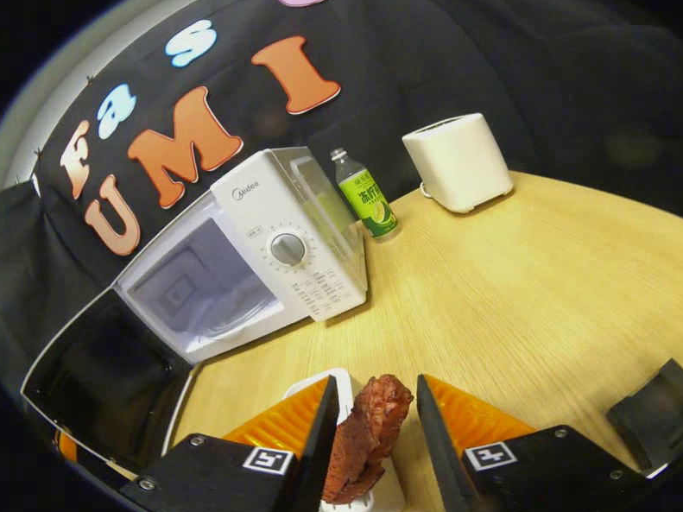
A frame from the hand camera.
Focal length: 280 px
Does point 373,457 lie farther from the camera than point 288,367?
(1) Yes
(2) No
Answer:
2
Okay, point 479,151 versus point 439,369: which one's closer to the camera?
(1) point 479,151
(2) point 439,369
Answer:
2
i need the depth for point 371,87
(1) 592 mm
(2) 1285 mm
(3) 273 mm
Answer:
1
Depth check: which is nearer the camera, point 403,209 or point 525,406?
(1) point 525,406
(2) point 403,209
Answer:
1
